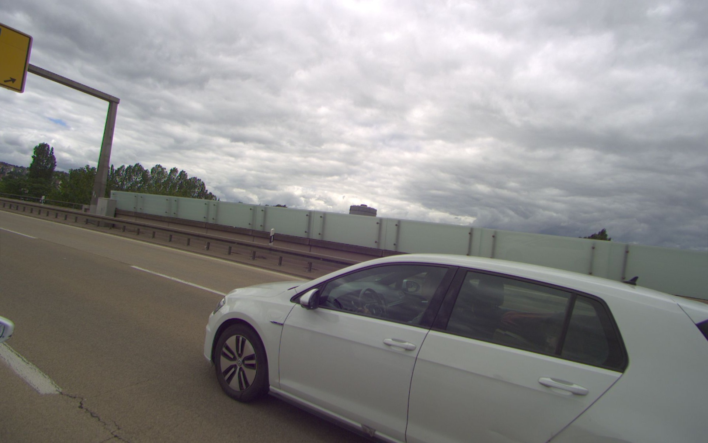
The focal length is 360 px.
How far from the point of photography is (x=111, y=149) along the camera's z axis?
22.1 meters

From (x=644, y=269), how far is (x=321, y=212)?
9382 mm

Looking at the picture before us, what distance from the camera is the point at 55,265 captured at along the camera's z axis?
7.79 metres

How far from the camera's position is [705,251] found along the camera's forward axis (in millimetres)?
7845

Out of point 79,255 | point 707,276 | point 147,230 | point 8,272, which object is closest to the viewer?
point 8,272

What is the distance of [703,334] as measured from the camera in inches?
69.4

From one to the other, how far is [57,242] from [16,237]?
42.7 inches

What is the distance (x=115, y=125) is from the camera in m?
22.0

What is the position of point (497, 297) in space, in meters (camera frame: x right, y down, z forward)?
(0.97, 0.43, 2.48)

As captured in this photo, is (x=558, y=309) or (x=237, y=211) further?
(x=237, y=211)

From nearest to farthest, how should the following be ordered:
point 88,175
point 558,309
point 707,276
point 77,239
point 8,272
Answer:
point 558,309 → point 8,272 → point 707,276 → point 77,239 → point 88,175

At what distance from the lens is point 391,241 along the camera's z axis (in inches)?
464

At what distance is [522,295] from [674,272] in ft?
27.8

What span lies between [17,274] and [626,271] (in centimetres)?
1262

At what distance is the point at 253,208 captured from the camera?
15.1 metres

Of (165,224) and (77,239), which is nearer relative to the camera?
(77,239)

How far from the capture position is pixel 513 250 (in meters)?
9.80

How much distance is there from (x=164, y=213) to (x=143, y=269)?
36.0 feet

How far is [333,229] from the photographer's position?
12901 millimetres

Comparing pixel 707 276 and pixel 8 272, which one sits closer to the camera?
pixel 8 272

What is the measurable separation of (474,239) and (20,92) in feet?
74.3

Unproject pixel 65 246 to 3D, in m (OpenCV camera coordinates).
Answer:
(-8.70, 0.43, 10.90)

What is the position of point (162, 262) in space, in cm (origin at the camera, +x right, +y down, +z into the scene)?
(-546, 84, 1025)
